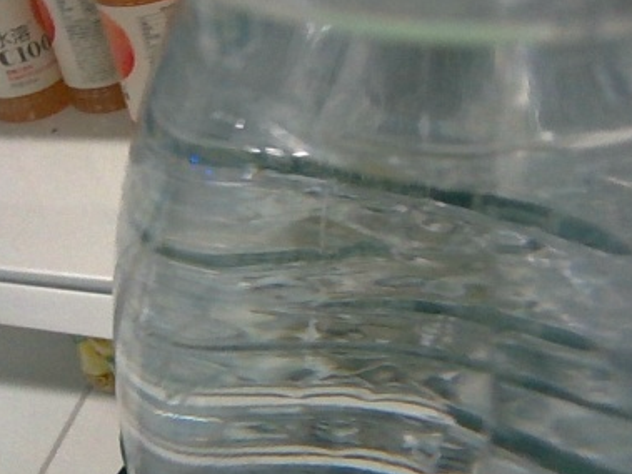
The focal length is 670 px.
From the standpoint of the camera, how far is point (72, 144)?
0.469 m

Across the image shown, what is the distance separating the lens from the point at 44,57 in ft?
1.580

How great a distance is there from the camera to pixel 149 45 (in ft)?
1.277

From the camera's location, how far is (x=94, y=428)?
2.152 feet

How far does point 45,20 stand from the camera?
17.96 inches

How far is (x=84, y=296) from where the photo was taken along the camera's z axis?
0.359m

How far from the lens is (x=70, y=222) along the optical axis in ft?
1.317

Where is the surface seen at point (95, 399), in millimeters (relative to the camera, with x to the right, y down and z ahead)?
(-222, 164, 682)

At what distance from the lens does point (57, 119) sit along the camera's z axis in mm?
500

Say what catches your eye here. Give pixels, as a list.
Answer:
- water [436,307]
